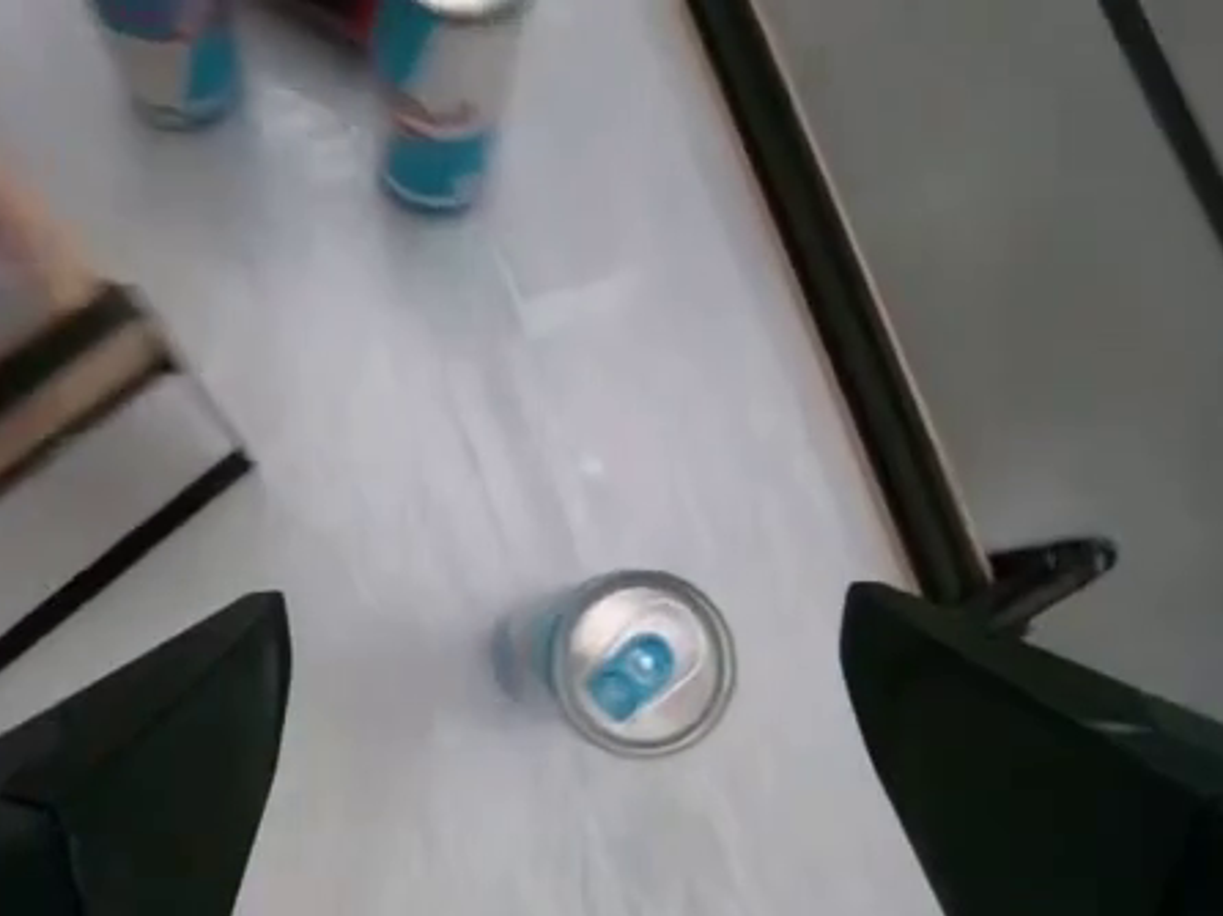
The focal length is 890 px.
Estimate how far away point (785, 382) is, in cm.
40.8
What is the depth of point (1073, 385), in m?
1.376
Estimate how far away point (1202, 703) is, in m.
1.295
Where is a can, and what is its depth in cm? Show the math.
Pixel: (621, 645)
Endpoints: (615, 574), (615, 752)
Apparent span = 752 - 574 = 178 px
Real span: about 4.8 cm
Distance from the camera = focal length * real span / apparent span = 890 * 4.8 / 178 = 24.0 cm
